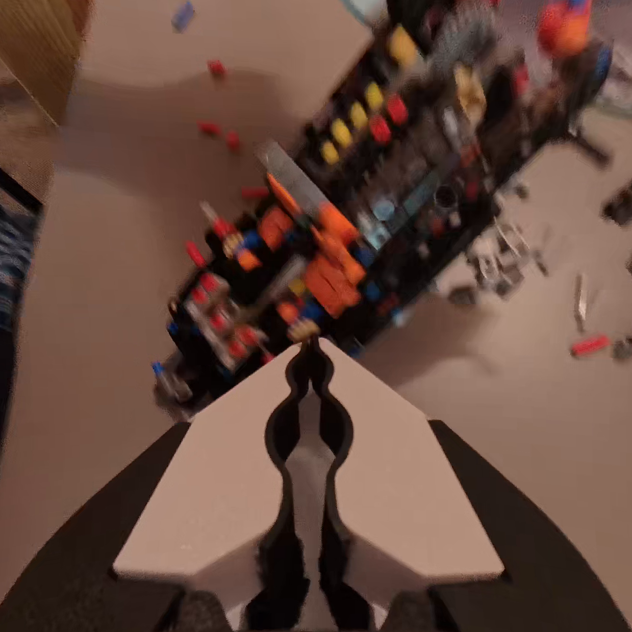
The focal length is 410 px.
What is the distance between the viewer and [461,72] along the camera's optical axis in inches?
6.07

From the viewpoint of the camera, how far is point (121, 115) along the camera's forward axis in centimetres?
33.1

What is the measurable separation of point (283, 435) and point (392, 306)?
81mm

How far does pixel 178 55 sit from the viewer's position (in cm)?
34.7

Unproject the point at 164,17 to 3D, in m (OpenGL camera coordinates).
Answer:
(-0.121, 0.230, -0.369)

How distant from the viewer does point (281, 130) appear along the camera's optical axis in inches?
11.64

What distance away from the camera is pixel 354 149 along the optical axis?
0.16 metres

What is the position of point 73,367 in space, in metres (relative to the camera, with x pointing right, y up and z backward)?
(-0.148, -0.034, -0.245)

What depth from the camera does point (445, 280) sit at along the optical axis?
22.8 centimetres

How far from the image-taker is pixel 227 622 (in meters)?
0.05

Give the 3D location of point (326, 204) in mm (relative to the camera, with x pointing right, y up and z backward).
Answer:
(3, 37, -153)

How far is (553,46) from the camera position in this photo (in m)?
0.15

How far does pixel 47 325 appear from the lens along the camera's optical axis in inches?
10.29
